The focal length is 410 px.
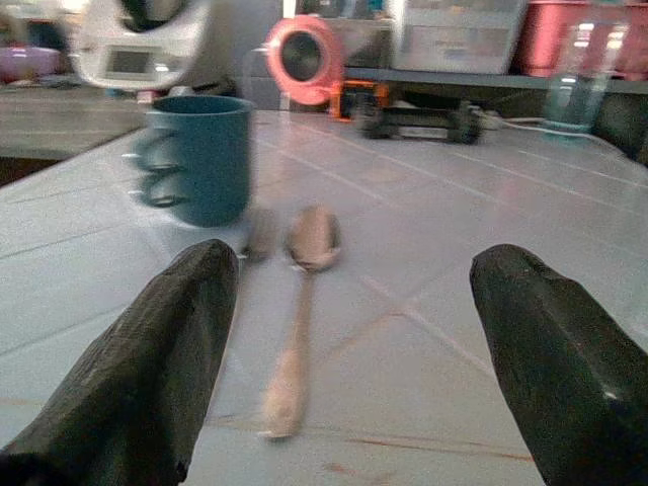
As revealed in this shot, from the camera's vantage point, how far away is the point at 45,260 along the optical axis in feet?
0.91

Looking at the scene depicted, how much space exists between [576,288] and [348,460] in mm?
119

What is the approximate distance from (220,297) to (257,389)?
11.3cm

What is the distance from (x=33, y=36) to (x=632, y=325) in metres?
1.41

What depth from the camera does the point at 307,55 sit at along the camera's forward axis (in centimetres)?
75.0

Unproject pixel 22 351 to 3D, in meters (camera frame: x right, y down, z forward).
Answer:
(-0.148, 0.058, 0.202)

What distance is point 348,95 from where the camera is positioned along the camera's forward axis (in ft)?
2.38

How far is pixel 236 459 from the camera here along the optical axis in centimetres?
15.6

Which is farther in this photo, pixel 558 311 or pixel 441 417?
pixel 441 417

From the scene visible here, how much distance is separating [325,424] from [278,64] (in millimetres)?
720

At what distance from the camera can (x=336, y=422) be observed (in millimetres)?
172

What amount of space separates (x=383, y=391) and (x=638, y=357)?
0.462 ft

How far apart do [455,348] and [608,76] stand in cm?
64.3

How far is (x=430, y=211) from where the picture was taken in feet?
1.26

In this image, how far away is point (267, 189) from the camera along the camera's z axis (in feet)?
1.37

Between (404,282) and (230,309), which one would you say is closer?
(230,309)

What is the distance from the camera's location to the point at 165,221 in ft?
1.12

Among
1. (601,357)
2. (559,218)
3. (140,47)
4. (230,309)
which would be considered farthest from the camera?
(140,47)

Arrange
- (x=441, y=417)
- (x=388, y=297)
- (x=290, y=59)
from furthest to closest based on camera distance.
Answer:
(x=290, y=59) > (x=388, y=297) > (x=441, y=417)

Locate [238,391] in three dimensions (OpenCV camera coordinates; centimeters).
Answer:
(-3.8, 7.1, 18.5)

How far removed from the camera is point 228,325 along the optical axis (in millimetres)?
97

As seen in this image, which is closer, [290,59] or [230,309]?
[230,309]

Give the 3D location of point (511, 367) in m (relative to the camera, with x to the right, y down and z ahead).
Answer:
(0.038, 0.026, 0.081)
